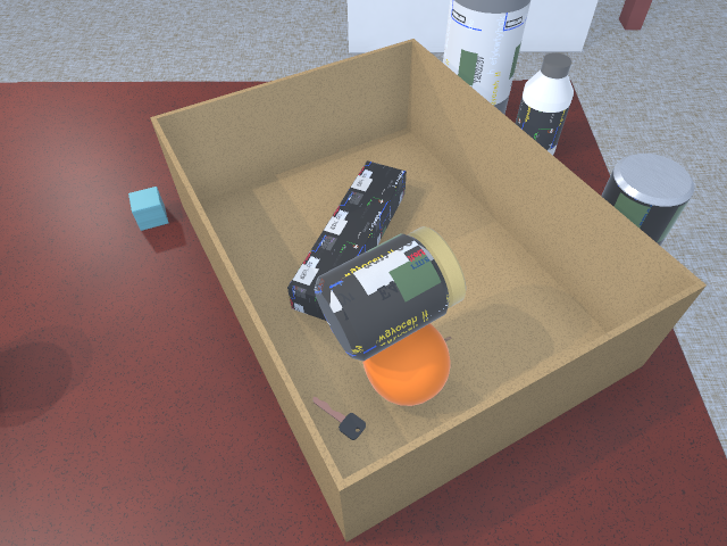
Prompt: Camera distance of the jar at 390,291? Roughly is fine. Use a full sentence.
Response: The camera sees the jar at 390,291 at a depth of 15 inches.

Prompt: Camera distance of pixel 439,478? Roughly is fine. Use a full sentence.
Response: The camera sees pixel 439,478 at a depth of 16 inches.

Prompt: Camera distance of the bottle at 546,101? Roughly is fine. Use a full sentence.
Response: The camera sees the bottle at 546,101 at a depth of 24 inches.

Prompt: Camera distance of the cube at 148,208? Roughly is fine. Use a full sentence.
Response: The camera sees the cube at 148,208 at a depth of 23 inches.

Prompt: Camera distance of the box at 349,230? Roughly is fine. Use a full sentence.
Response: The camera sees the box at 349,230 at a depth of 21 inches.

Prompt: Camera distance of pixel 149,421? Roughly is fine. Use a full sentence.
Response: The camera sees pixel 149,421 at a depth of 18 inches.

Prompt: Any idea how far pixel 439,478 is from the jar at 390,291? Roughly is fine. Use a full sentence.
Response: As the crow flies, pixel 439,478 to the jar at 390,291 is 6 inches.

